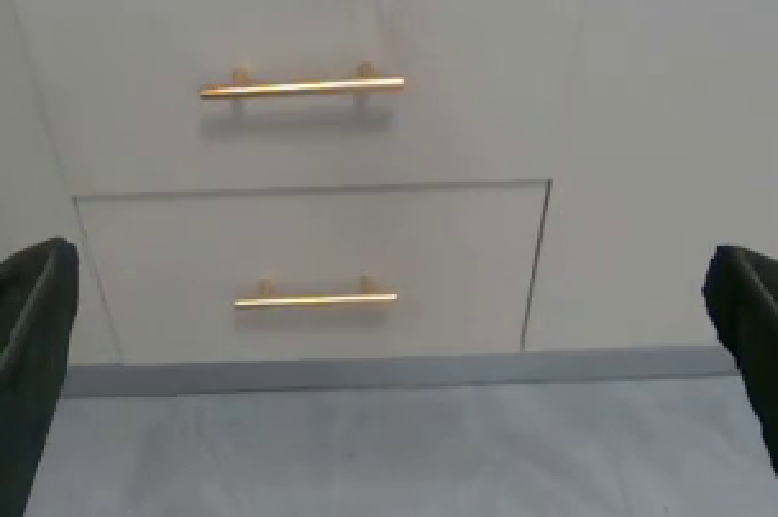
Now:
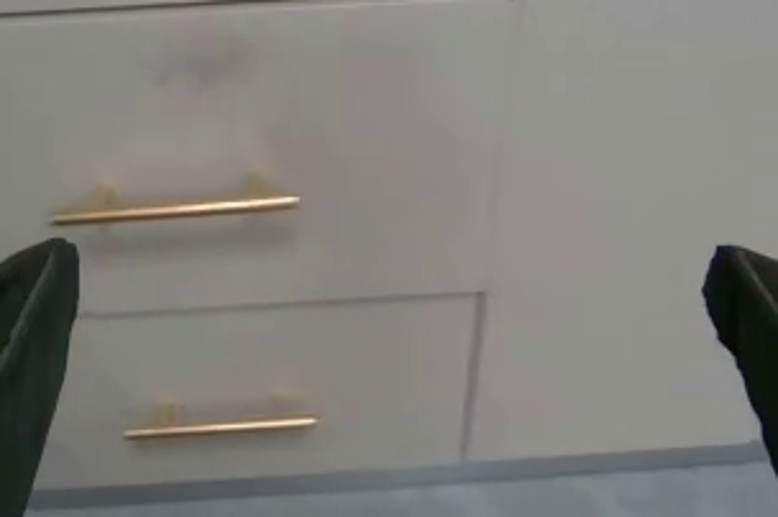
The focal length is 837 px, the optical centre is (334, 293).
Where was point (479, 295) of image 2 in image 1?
[548, 183]
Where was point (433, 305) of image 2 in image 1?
[506, 193]
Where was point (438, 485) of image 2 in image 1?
[494, 383]
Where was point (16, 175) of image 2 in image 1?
[172, 58]
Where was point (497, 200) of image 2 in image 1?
[567, 95]
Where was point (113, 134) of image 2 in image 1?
[256, 23]
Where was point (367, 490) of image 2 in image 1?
[429, 386]
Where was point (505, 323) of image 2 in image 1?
[566, 213]
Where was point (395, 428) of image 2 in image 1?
[463, 315]
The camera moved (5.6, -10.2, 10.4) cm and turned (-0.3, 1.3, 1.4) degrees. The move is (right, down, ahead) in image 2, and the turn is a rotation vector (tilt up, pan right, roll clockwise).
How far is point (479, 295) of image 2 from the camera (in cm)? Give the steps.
In image 1: (548, 183)
Lens distortion: small
With the camera's turn undone = (548, 183) rotated by (0.3, -1.3, -1.4) degrees = (525, 174)
Parallax in y = 174 - 295 = -121 px
Pixels from centre = 174 - 293 = -119 px
Depth = (focal length * move down - pixels from centre * move ahead) / parallax = (837 * (-10.2) - (-119) * 10.4) / (-121) = (-8537.4 - (-1237.6)) / (-121) = -7299.8 / (-121) = 60.3 cm
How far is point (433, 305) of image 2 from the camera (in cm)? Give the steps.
In image 1: (506, 193)
Lens distortion: small
With the camera's turn undone = (506, 193) rotated by (0.3, -1.3, -1.4) degrees = (484, 185)
Parallax in y = 185 - 305 = -120 px
Pixels from centre = 185 - 293 = -108 px
Depth = (focal length * move down - pixels from centre * move ahead) / parallax = (837 * (-10.2) - (-108) * 10.4) / (-120) = (-8537.4 - (-1123.2)) / (-120) = -7414.2 / (-120) = 61.8 cm
